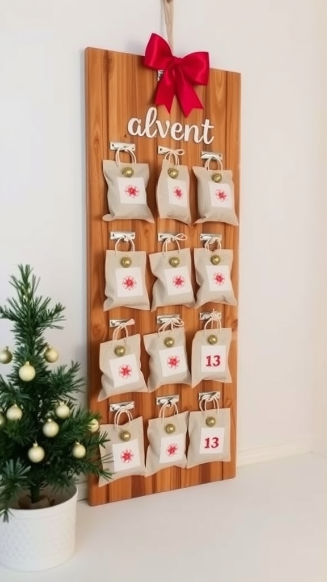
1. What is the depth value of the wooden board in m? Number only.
1.85
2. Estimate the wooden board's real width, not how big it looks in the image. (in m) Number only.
0.29
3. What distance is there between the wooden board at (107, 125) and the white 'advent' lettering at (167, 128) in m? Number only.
0.14
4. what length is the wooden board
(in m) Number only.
0.86
